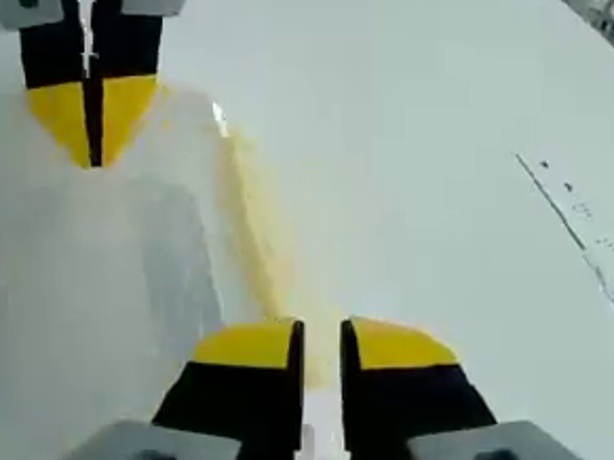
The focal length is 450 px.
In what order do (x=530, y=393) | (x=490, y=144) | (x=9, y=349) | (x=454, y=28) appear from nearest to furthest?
(x=9, y=349)
(x=530, y=393)
(x=490, y=144)
(x=454, y=28)

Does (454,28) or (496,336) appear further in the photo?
(454,28)

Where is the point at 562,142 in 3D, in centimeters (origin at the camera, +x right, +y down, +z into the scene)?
(28.2, -8.4, 42.9)

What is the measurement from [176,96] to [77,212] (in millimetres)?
126

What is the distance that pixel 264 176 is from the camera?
0.29 meters

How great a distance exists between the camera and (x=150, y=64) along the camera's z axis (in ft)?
0.45

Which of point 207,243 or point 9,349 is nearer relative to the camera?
point 9,349

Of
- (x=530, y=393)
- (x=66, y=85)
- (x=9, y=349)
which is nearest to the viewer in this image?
(x=66, y=85)

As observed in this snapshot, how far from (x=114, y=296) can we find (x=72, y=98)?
0.388 ft

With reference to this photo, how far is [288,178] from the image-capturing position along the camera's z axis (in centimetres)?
29.8

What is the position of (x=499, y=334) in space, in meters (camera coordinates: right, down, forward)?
(0.120, 0.072, 0.264)

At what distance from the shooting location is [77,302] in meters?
0.21

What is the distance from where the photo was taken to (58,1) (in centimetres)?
10.4

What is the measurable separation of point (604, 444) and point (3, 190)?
41.3 cm

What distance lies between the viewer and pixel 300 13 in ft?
1.45

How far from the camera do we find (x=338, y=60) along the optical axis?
15.90 inches

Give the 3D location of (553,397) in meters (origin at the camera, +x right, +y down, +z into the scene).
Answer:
(0.153, 0.117, 0.242)

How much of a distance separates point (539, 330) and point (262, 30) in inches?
14.11

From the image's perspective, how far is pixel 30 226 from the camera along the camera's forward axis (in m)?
0.22

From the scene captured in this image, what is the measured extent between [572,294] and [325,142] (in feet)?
0.74

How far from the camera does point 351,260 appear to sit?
0.27 metres

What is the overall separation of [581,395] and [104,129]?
31.4cm
